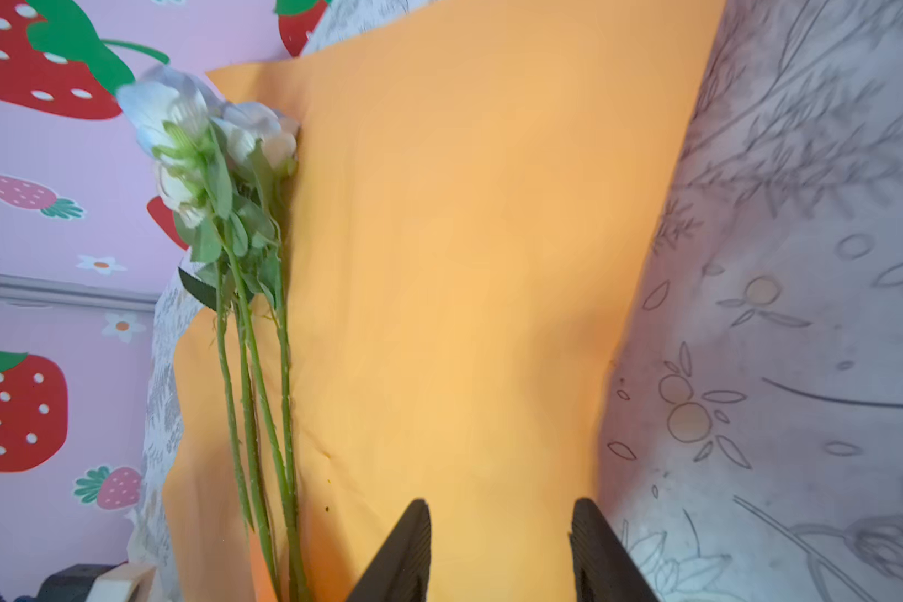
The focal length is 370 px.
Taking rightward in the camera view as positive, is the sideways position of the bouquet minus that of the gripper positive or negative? Negative
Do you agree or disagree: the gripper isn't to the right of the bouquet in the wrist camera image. Disagree
